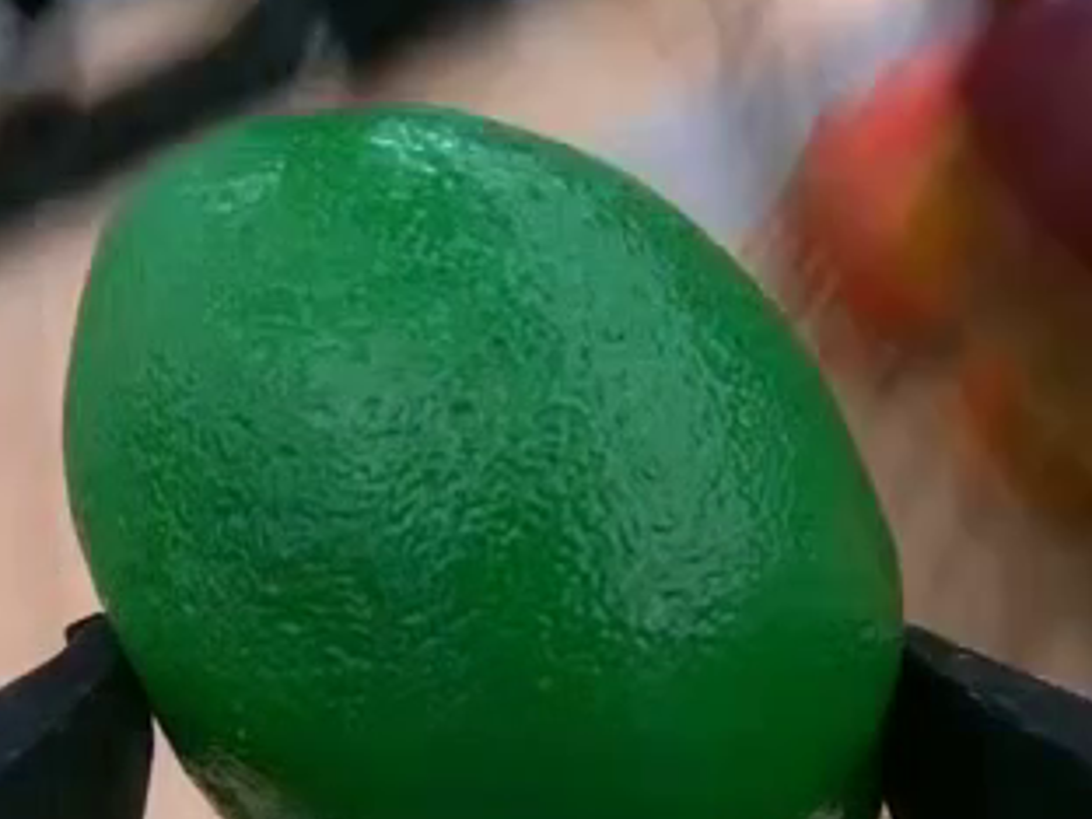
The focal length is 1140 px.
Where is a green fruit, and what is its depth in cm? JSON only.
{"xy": [477, 505], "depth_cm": 8.2}
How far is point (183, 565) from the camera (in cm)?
8.9
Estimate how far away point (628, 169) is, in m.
0.430
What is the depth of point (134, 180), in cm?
53.6
